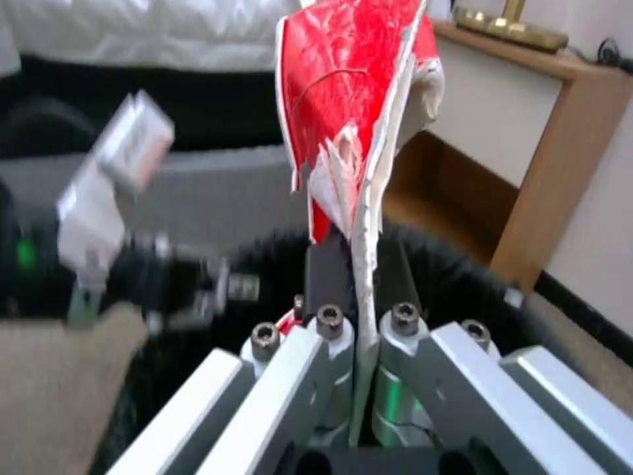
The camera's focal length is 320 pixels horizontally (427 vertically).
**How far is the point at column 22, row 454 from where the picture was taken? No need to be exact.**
17 inches.

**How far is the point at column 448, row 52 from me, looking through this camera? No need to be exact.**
I'd say 26 inches.

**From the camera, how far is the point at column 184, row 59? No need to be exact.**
23 inches or so.

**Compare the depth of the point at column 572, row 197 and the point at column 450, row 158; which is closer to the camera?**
The closer one is the point at column 572, row 197.

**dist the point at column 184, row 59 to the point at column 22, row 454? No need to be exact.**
Close to 20 inches.

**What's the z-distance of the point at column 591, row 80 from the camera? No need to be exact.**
It's about 21 inches away.

